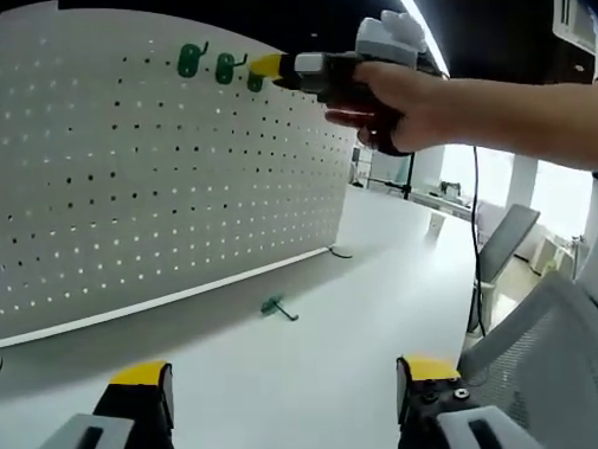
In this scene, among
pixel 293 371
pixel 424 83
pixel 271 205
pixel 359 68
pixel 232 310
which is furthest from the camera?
pixel 271 205

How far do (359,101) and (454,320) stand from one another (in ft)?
1.273

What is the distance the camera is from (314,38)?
2.778 meters

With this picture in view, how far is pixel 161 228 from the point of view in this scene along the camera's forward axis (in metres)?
0.274

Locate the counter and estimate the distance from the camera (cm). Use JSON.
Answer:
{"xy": [291, 408], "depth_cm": 18.8}

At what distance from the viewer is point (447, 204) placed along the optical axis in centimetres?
313.8

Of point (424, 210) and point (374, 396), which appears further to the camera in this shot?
point (424, 210)

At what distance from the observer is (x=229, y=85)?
0.923 ft

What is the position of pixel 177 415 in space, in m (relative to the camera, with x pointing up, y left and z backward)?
(-0.165, 0.105, -0.152)

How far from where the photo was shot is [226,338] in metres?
0.267

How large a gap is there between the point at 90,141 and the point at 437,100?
0.322 m

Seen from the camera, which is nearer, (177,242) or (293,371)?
(293,371)

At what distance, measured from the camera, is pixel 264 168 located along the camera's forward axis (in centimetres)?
37.4

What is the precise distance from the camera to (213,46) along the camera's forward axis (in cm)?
24.3

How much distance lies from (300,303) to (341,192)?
0.296m

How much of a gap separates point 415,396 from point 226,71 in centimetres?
35.4

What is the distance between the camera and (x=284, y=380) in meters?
0.221

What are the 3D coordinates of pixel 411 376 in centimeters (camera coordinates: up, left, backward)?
(-5.9, -4.7, -8.0)
